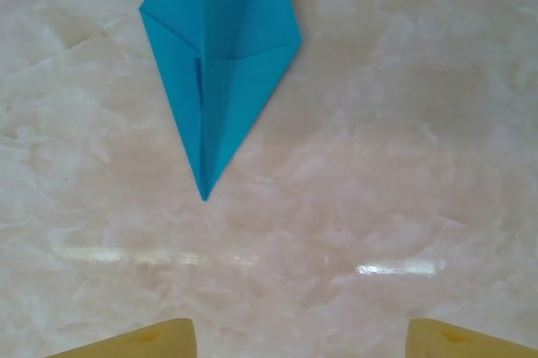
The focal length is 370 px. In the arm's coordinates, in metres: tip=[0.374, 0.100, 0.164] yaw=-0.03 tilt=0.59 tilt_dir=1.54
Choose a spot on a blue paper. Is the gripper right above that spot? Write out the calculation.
Blue paper: pixel (221, 24)
Going straight down, the gripper lands at: (300, 282)
Error right in the picture ≈ -0.054 m
Error up in the picture ≈ 0.177 m
Picture right, in the arm's axes = (cos(yaw), sin(yaw)) = (cos(-0.03), sin(-0.03)) = (1.000, -0.030)
Picture up, in the arm's axes = (-sin(yaw), cos(yaw)) = (0.030, 1.000)
Move = error right × picture right + error up × picture up = -0.054 × (1.000, -0.030) + 0.177 × (0.030, 1.000) = (-0.049, 0.179) m
New position = tip + move = (0.374, 0.100) + (-0.049, 0.179) = (0.325, 0.279) m
Distance to move = √((-0.049)² + 0.179²) = 0.186 m
Lined up (within 0.02 m)? 0.186 ≥ 0.02, so no
